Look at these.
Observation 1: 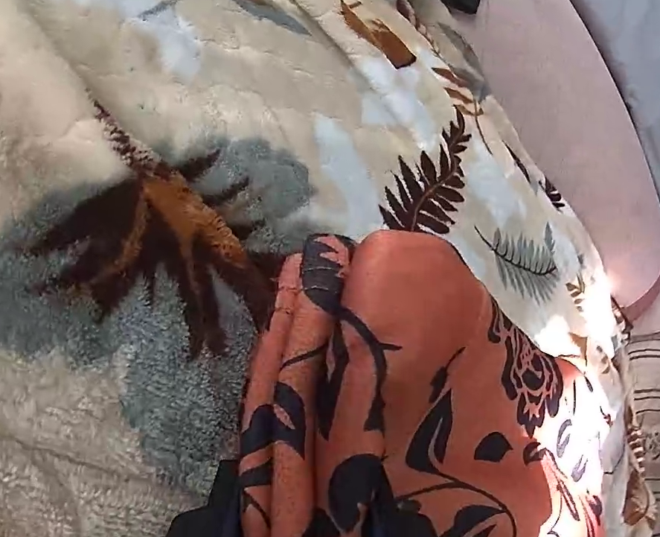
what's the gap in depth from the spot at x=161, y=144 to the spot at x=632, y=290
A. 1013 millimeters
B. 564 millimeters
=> B.
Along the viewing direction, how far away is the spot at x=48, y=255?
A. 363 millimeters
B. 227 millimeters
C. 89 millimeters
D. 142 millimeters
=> C.
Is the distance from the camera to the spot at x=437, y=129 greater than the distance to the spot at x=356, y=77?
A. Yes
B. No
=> A.
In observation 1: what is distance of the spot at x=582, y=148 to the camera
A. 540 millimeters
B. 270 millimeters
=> A.
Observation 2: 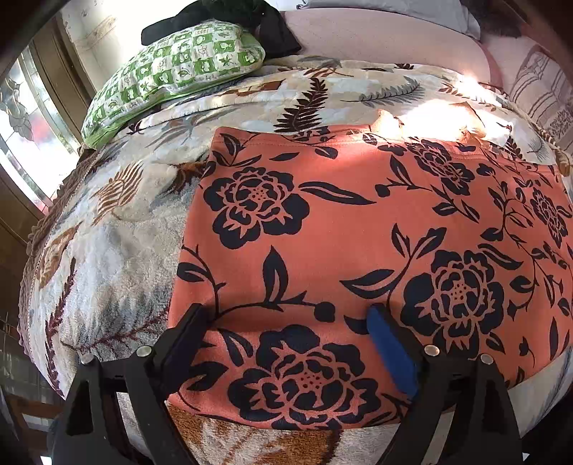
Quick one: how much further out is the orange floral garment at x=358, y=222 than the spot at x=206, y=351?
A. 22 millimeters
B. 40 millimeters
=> A.
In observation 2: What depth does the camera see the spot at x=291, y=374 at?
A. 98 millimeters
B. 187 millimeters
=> A.
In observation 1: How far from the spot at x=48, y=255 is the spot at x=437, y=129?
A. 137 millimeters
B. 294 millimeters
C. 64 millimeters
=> B.
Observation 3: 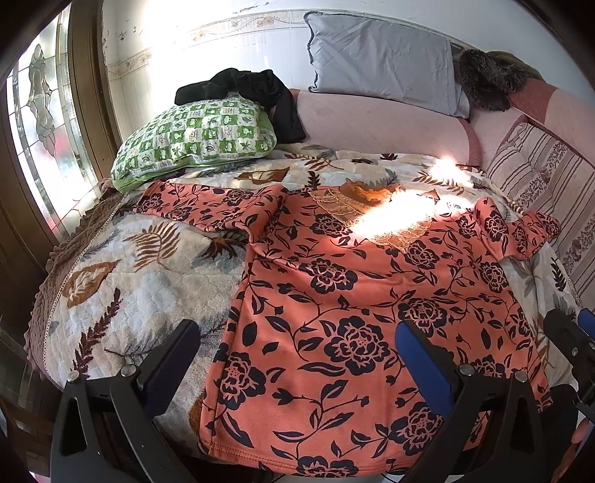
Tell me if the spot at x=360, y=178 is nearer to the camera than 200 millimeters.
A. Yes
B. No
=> B.
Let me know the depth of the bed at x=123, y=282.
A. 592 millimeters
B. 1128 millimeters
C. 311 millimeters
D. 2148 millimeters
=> C.
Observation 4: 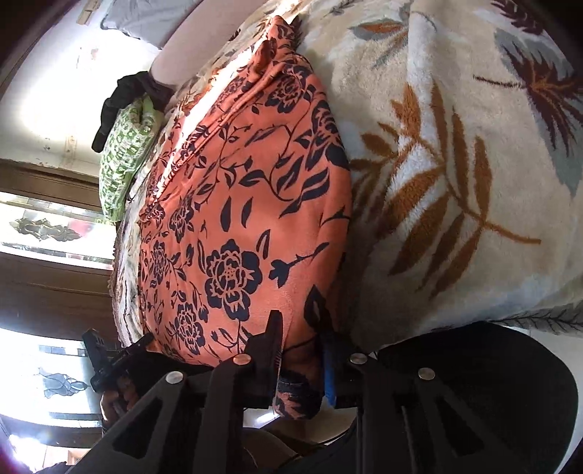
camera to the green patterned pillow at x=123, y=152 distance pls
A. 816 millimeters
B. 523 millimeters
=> B.
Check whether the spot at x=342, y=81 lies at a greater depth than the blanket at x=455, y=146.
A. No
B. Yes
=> B.
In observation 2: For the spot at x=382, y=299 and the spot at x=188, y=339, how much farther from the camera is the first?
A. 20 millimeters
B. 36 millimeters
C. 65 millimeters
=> A.
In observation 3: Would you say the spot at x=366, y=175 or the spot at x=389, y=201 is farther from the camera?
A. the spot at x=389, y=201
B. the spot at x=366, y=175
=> B.
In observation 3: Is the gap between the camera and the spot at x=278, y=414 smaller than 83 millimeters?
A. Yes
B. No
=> B.
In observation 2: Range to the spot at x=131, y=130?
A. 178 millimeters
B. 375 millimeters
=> B.
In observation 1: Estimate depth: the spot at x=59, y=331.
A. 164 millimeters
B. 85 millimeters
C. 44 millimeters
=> B.
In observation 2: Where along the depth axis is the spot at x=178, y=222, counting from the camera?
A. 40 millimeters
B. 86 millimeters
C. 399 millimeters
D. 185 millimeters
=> D.
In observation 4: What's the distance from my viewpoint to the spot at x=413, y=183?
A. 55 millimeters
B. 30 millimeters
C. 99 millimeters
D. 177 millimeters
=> C.
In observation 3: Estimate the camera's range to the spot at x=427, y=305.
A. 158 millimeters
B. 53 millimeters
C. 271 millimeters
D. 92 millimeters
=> C.
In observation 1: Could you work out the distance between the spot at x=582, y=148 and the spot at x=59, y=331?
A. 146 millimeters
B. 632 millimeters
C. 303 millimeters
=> B.
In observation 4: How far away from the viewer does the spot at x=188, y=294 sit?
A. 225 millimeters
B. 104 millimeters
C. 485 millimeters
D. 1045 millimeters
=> A.
